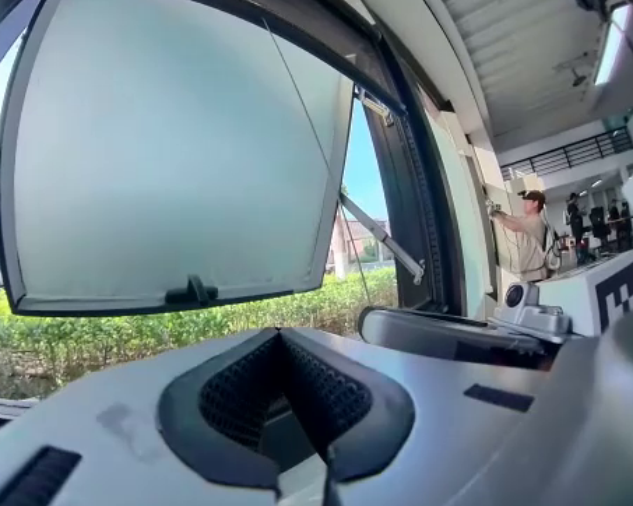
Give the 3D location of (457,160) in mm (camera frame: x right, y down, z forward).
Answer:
(1122, -675, 1445)

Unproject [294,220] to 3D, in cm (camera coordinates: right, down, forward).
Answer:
(-6.0, -9.0, 57.5)

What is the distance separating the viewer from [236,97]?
1.209ft

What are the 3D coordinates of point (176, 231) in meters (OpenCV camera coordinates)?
(-0.285, -0.039, 0.371)

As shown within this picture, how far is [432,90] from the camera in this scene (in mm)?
1509

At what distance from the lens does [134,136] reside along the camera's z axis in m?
0.259

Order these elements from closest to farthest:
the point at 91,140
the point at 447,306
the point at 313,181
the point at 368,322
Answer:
the point at 368,322 < the point at 91,140 < the point at 447,306 < the point at 313,181

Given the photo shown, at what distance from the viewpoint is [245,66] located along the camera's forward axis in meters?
0.353

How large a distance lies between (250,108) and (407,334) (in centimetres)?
51.0

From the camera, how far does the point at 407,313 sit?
0.126 metres

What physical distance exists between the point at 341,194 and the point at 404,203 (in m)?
0.187

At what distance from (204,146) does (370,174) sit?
1.424 feet

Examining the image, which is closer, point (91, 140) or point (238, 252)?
point (91, 140)

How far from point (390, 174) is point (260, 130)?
344 mm

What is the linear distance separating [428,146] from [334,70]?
0.379 m

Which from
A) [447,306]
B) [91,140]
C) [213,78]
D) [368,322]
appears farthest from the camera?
[447,306]

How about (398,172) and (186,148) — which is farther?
(398,172)

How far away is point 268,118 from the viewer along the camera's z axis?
43.8cm

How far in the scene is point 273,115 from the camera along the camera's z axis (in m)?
0.443

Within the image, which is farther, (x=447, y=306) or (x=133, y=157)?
(x=447, y=306)

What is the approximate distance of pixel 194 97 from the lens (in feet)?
1.012

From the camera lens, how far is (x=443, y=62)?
3.932ft

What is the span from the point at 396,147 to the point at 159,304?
2.176 ft
